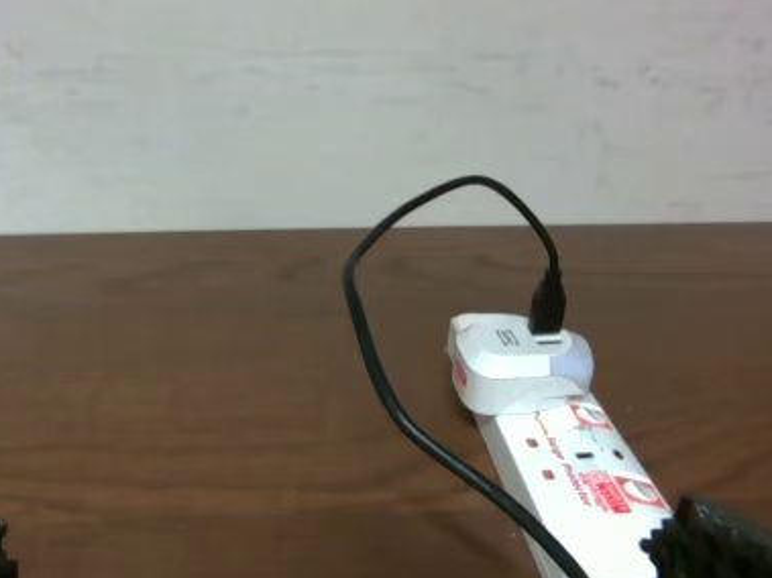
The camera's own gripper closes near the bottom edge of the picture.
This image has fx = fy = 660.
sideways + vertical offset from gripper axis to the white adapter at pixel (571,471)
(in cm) right 11.7 cm; down 11.4 cm
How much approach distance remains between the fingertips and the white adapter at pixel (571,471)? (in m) ~0.178 m
